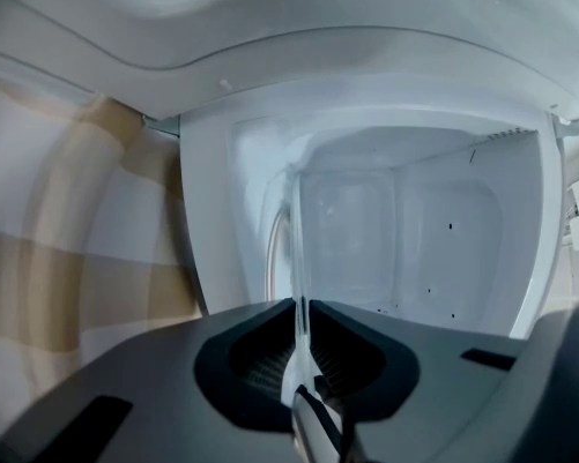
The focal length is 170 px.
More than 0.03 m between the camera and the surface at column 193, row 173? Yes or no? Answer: Yes
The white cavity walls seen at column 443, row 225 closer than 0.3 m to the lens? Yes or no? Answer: Yes
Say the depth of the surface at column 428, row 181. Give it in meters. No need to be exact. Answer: Roughly 0.18 m
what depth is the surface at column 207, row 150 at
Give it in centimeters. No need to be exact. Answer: Roughly 7 cm
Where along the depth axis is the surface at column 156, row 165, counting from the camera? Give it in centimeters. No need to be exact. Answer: Roughly 7 cm
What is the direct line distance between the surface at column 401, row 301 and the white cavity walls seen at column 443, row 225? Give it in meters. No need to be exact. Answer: Roughly 0.18 m
